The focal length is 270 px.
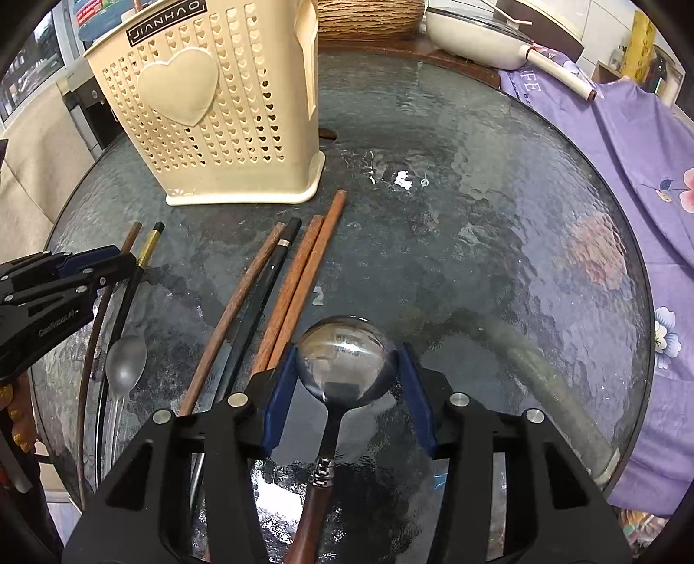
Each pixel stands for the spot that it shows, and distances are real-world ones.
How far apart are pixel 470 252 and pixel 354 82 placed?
0.309 m

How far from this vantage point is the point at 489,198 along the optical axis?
18.5 cm

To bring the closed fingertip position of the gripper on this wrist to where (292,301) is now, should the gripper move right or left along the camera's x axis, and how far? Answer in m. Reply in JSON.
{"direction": "left", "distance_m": 0.029}

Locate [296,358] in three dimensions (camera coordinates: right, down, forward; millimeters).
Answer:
(-22, 34, 110)

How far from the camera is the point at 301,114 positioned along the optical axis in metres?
0.124

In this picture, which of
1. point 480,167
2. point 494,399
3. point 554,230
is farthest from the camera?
point 480,167

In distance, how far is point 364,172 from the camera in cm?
19.5

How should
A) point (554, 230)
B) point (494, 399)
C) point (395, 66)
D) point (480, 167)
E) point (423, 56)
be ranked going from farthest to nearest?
point (423, 56) → point (395, 66) → point (480, 167) → point (554, 230) → point (494, 399)

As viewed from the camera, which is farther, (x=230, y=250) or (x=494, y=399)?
(x=230, y=250)

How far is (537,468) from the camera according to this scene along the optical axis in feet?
0.132

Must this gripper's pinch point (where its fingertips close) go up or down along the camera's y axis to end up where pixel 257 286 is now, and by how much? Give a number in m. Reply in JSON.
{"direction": "up", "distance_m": 0.033}

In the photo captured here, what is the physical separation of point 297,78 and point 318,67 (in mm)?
365

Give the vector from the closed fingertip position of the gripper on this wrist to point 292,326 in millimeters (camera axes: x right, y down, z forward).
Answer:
(-29, -13, 2)

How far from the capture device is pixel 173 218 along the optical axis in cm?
17.8

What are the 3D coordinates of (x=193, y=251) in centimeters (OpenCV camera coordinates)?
(-10.6, -1.9, 16.1)

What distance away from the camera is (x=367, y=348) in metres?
0.110

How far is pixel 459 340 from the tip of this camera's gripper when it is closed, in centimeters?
5.9

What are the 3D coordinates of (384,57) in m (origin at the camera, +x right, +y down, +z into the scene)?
(0.075, -0.445, 0.394)

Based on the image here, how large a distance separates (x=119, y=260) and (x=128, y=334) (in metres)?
0.052

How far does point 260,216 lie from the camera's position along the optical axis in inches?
6.87

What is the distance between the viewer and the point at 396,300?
0.473ft

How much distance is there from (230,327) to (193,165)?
11.5 centimetres

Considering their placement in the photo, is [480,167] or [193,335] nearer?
[193,335]

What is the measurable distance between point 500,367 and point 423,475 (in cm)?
7.1

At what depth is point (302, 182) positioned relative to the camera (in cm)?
16.8

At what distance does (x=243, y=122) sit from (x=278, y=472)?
0.600 feet
